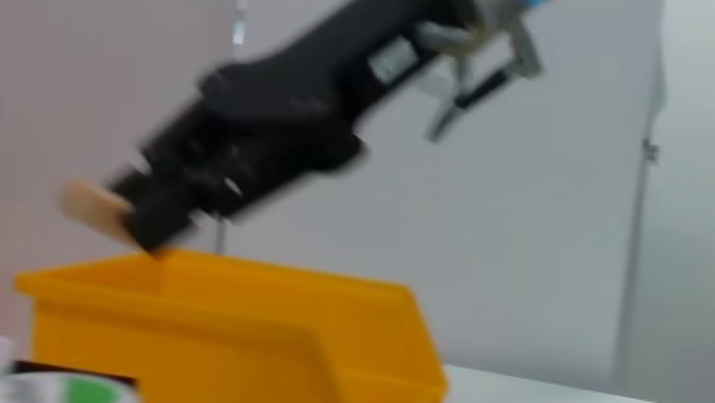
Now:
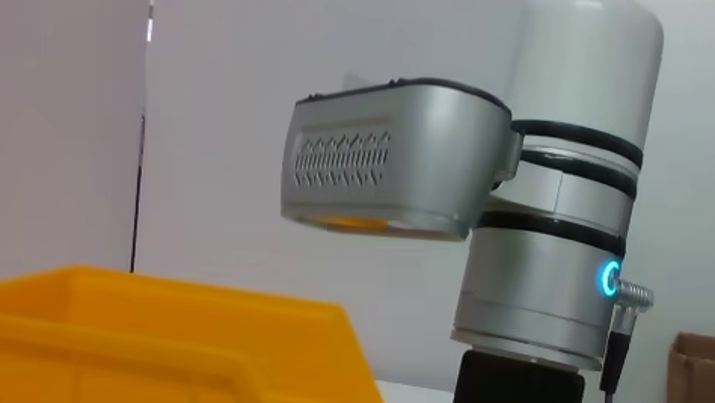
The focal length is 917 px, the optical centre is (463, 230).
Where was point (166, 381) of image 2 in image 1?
[245, 350]
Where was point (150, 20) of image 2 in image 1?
[239, 23]
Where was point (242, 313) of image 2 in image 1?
[316, 292]
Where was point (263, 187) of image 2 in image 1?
[339, 178]
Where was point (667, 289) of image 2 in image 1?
out of view
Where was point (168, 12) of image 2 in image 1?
[252, 12]
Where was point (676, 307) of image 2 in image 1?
out of view
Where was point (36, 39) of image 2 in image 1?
[133, 39]
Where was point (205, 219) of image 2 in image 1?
[286, 208]
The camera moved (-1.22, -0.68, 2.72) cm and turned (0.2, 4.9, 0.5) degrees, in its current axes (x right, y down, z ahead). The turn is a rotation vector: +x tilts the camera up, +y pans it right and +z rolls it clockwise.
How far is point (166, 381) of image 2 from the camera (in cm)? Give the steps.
In image 1: (245, 350)
Lens distortion: small
Without the rotation = (245, 350) rotated by (-0.2, -4.9, -0.5) degrees = (161, 359)
Shift in y = 359 − 381 = -22 px
Pixels from centre = 359 − 230 = 129 px
Depth = (focal length × move down − pixels from centre × move ahead) ÷ shift = (917 × (-0.68) − 129 × 2.72) ÷ (-22) = (-623.56 − 350.88) ÷ (-22) = -974.44 ÷ (-22) = 44.3 cm
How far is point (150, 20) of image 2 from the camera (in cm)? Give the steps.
In image 1: (239, 23)
Lens distortion: small
Without the rotation = (239, 23) rotated by (-0.2, -4.9, -0.5) degrees = (152, 24)
Shift in y = 24 − 20 = 4 px, too small to triangulate
Depth ≈ 85.4 cm
